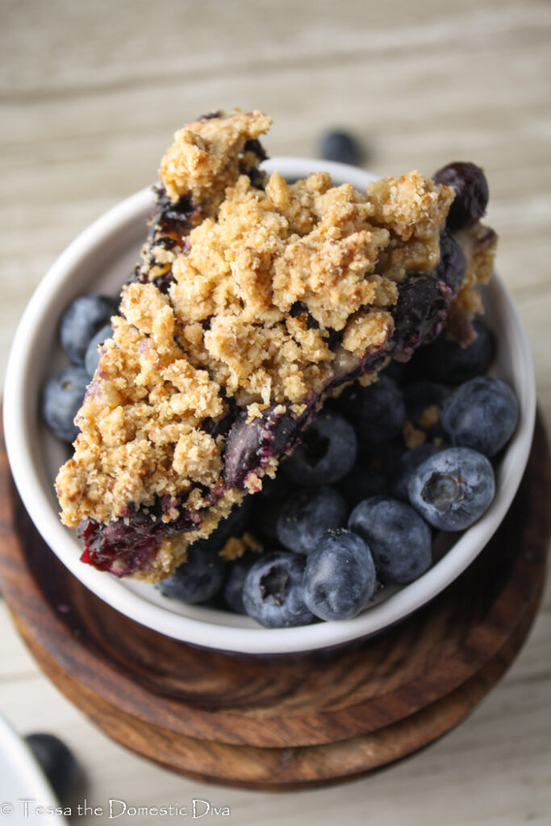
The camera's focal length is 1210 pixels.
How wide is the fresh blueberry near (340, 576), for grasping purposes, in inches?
My estimate is 0.6 inches.
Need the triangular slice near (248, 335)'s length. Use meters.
I'd put the triangular slice near (248, 335) at 0.079 meters.
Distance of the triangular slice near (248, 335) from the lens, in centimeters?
19.3 centimeters or so.
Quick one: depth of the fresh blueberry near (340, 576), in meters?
It's roughly 0.200 meters from the lens.
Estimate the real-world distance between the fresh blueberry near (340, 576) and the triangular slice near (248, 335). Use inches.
About 1.7 inches, straight-line.
